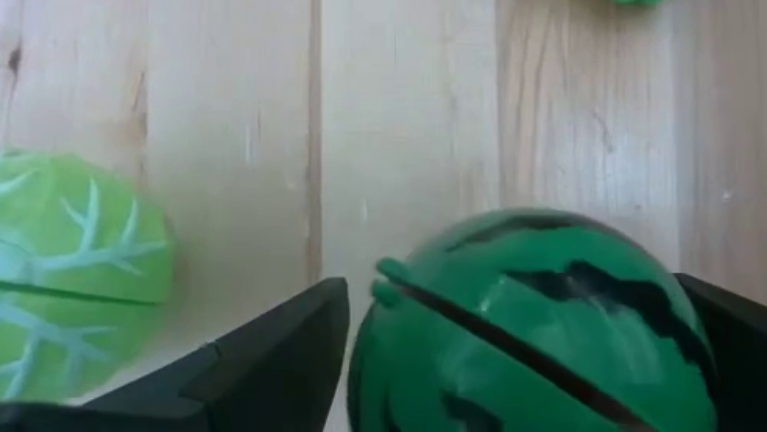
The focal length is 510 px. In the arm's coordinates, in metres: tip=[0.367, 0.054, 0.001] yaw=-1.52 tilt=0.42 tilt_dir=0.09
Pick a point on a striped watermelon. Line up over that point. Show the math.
Striped watermelon: at (527, 353)
Spot straight below the gripper: (507, 293)
Offset right in the image: about -0.001 m
Offset up in the image: about -0.002 m
Image right, in the arm's axes = (cos(yaw), sin(yaw)) = (cos(-1.52), sin(-1.52)) = (0.051, -0.999)
Image up, in the arm's axes = (-sin(yaw), cos(yaw)) = (0.999, 0.051)
Move = offset right * image right + offset up * image up = -0.001 * (0.051, -0.999) + (-0.002) * (0.999, 0.051) = (-0.002, 0.001) m
Goal = tip + move = (0.367, 0.054) + (-0.002, 0.001) = (0.365, 0.055) m
Length of the move = sqrt((-0.002)^2 + 0.001^2) = 0.002 m
Lined up before the move (within 0.02 m)? 0.002 < 0.02, so yes
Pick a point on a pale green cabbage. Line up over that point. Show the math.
Pale green cabbage: at (36, 275)
Spot straight below the gripper: (507, 293)
Offset right in the image: about -0.079 m
Offset up in the image: about 0.006 m
Image right, in the arm's axes = (cos(yaw), sin(yaw)) = (cos(-1.52), sin(-1.52)) = (0.051, -0.999)
Image up, in the arm's axes = (-sin(yaw), cos(yaw)) = (0.999, 0.051)
Move = offset right * image right + offset up * image up = -0.079 * (0.051, -0.999) + 0.006 * (0.999, 0.051) = (0.002, 0.079) m
Goal = tip + move = (0.367, 0.054) + (0.002, 0.079) = (0.369, 0.133) m
Length of the move = sqrt(0.002^2 + 0.079^2) = 0.079 m
Lined up before the move (within 0.02 m)? 0.079 >= 0.02, so no
